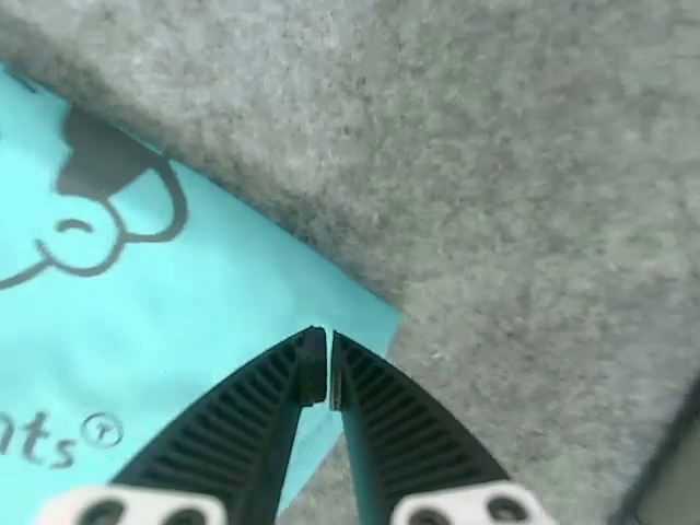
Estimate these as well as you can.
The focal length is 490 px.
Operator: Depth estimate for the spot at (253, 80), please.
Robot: ~13.4 cm.
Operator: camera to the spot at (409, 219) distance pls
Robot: ~14.6 cm.
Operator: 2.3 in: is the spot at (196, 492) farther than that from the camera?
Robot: Yes.
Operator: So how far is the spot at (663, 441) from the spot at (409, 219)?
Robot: ~11.9 cm.
